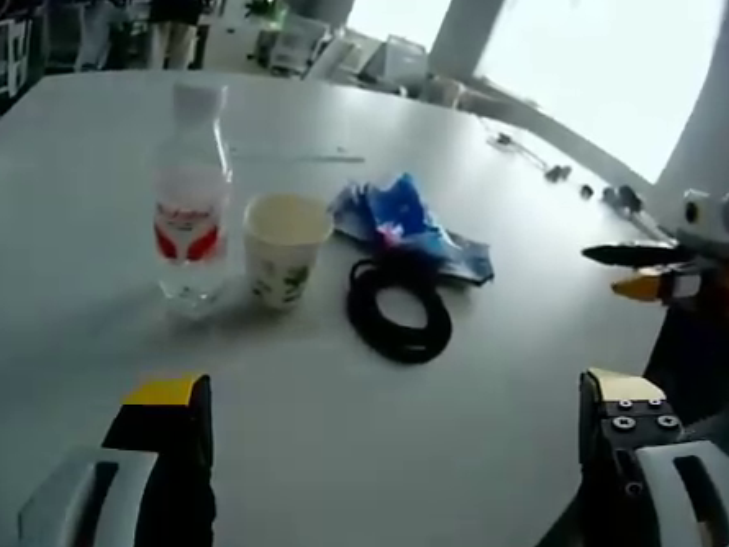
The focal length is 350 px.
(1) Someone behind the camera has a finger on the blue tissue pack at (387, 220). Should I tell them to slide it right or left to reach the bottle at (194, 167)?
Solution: Left.
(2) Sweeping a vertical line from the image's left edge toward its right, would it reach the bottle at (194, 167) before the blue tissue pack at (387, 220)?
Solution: Yes.
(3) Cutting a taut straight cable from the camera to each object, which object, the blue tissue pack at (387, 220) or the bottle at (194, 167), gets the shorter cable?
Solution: The bottle.
